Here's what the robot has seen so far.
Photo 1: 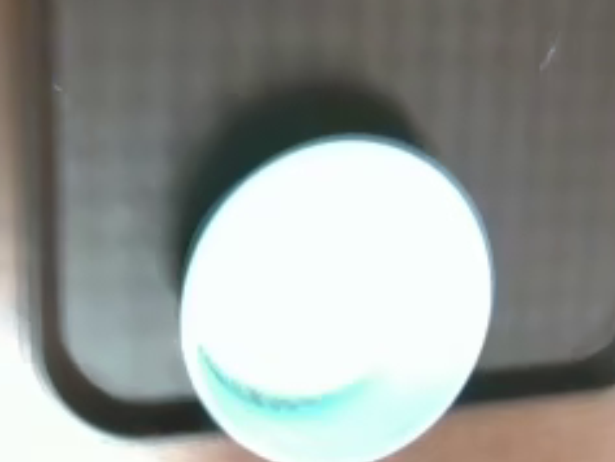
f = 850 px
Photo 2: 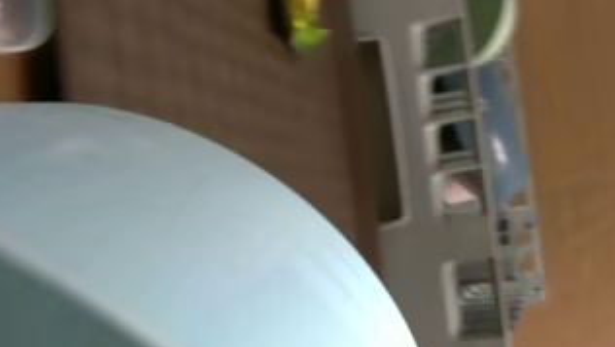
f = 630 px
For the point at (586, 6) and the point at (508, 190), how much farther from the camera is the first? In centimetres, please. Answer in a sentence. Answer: Behind the point at (508, 190), at a greater camera distance, sits the point at (586, 6), by 32.2cm.
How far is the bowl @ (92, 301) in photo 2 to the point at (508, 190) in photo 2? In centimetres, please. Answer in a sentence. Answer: The actual distance between the bowl @ (92, 301) in photo 2 and the point at (508, 190) in photo 2 is close to 64.8cm.
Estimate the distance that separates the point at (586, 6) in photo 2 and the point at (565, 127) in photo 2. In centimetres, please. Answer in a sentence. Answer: As the crow flies, the point at (586, 6) in photo 2 to the point at (565, 127) in photo 2 is 19.8cm.
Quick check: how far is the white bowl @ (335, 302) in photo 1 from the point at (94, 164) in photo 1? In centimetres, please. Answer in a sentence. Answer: The distance of the white bowl @ (335, 302) in photo 1 from the point at (94, 164) in photo 1 is about 11.3cm.
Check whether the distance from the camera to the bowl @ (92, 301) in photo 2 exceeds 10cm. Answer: no
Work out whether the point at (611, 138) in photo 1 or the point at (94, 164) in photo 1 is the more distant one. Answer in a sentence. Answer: Comparing how far the point at (611, 138) in photo 1 and the point at (94, 164) in photo 1 are from the camera, the farther is the point at (611, 138) in photo 1.
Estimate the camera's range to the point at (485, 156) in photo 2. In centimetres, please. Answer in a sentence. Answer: From where the picture was taken, the point at (485, 156) in photo 2 is about 47.7cm away.
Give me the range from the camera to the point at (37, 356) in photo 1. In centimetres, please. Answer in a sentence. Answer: Along the camera's viewing axis, the point at (37, 356) in photo 1 is 30.5cm out.
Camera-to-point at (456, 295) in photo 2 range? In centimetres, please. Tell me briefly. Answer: The depth of the point at (456, 295) in photo 2 is 48.2cm.
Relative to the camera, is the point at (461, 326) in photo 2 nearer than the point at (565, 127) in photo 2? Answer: yes
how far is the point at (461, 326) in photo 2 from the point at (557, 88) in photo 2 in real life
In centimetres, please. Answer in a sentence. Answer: The direct distance between the point at (557, 88) in photo 2 and the point at (461, 326) in photo 2 works out to 64.4cm.
